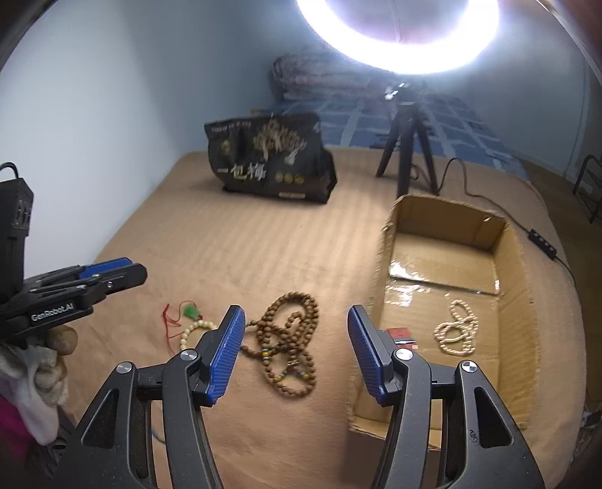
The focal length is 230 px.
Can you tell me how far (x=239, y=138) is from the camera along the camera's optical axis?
0.361m

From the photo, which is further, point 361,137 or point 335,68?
point 335,68

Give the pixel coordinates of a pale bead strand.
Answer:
(457, 329)

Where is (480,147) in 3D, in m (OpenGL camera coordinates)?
(0.549, 0.305, -0.476)

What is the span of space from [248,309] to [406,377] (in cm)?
22.9

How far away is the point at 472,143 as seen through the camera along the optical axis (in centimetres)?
49.5

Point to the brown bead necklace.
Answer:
(289,346)

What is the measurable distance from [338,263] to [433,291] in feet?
0.412

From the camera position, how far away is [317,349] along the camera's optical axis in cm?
22.3

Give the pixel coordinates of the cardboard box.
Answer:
(515,286)

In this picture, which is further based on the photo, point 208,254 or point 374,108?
point 374,108

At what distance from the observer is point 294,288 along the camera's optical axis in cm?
27.7

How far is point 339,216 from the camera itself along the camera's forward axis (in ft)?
1.150

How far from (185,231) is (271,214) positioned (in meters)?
0.165

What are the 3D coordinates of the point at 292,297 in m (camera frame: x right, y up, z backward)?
(-0.005, -0.054, -0.260)

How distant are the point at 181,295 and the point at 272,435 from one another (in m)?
0.222

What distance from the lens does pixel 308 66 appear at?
800mm

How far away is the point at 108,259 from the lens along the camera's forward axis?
388 mm

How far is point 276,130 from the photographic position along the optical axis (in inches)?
12.58

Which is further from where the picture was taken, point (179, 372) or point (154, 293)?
point (154, 293)
